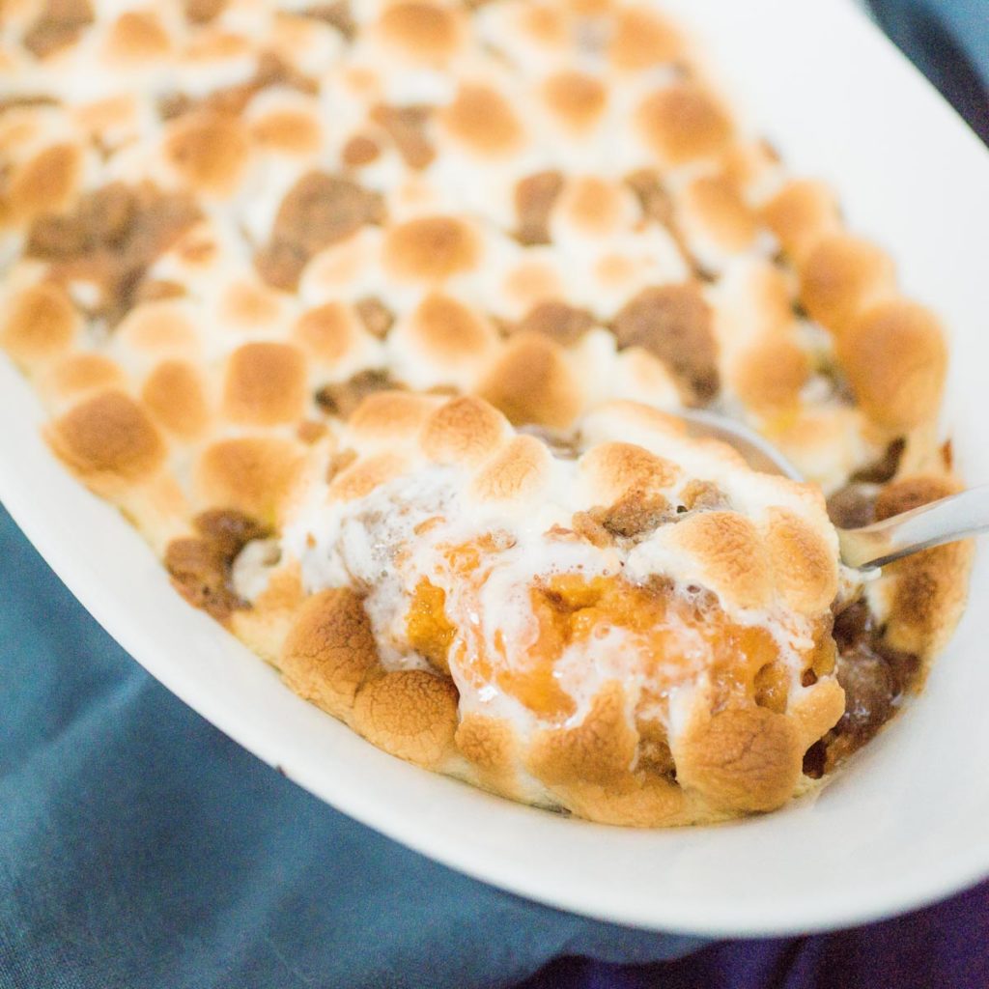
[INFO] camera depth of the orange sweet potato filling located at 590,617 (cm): 22.3
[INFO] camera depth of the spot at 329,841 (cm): 25.0
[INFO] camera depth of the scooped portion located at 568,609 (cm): 22.5
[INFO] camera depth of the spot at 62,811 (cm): 24.6
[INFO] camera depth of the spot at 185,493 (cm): 25.8
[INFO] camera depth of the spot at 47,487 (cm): 24.2
